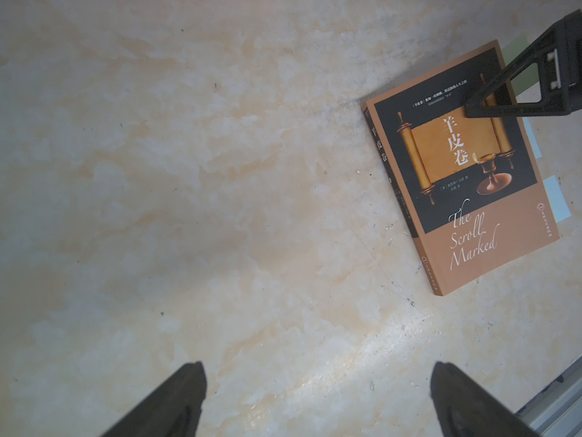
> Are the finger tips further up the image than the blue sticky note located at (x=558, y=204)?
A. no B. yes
A. no
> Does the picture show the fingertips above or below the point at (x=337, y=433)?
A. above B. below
A. above
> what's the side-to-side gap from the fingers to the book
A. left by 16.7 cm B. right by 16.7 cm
B. right by 16.7 cm
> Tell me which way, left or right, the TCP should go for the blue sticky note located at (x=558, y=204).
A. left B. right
B. right
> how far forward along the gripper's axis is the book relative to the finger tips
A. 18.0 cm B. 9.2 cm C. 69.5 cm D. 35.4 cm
A. 18.0 cm
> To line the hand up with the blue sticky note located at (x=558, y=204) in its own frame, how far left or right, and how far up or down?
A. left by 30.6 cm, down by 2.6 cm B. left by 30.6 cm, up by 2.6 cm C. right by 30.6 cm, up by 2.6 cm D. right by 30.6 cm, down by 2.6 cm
D. right by 30.6 cm, down by 2.6 cm
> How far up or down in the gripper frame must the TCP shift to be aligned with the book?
up by 0.9 cm
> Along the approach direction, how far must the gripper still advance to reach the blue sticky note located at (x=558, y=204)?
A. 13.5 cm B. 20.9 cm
B. 20.9 cm
